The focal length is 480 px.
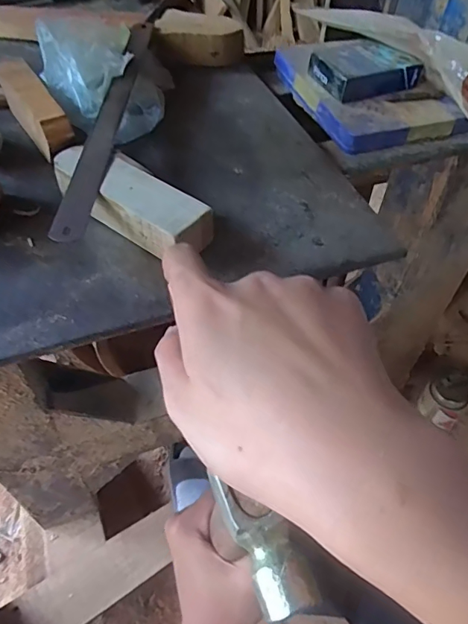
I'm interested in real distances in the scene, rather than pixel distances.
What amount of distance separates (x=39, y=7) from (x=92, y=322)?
54.2cm

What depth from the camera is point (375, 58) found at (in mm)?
454

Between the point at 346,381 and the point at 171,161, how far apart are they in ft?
0.943

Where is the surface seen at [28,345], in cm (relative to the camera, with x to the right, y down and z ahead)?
(-11.7, 1.9, 27.2)

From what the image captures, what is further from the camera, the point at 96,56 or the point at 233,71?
the point at 233,71

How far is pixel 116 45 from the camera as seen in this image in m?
0.462

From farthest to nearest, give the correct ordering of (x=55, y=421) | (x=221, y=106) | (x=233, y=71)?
(x=55, y=421)
(x=233, y=71)
(x=221, y=106)

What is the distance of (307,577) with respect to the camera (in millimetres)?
196

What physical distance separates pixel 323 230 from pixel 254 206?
0.055m

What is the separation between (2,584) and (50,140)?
3.097 feet

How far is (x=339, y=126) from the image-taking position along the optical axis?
422 millimetres

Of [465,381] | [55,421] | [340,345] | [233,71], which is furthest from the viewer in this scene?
[465,381]

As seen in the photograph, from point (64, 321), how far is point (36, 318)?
0.054 feet

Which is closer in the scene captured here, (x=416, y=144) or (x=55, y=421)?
(x=416, y=144)

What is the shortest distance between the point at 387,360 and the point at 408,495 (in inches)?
29.14

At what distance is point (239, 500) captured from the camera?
21.0cm

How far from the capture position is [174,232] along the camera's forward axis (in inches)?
11.57

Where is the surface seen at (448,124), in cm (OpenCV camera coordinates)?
(19.5, -17.1, 43.5)

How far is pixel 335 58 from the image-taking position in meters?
0.448

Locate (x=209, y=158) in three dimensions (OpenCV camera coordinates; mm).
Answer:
(-21, -128, 401)

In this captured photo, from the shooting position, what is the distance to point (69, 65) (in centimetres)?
39.8

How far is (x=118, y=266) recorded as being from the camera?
31.3 centimetres

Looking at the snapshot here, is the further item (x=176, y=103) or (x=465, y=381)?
(x=465, y=381)
